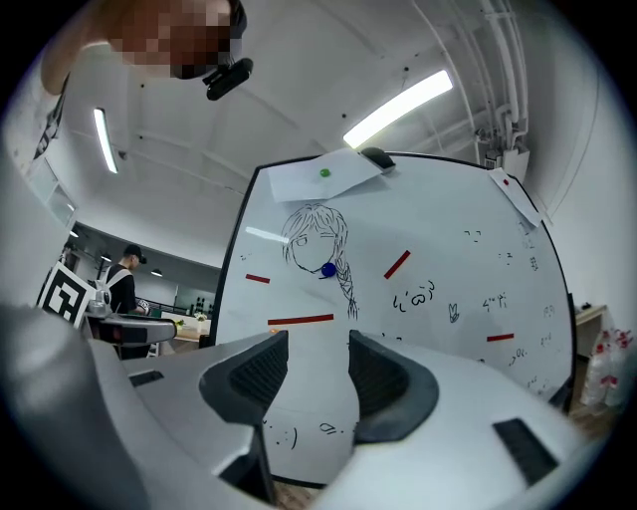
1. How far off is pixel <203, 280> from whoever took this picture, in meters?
3.822 meters from the camera.
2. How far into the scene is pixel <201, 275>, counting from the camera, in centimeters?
378.9 centimeters from the camera.
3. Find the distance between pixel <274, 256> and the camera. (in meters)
I'd estimate 0.331 meters.
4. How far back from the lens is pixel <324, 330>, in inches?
Close to 10.0 inches.
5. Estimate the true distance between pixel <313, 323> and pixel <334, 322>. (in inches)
Just about 1.6 inches.
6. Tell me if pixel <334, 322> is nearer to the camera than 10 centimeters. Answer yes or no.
No.
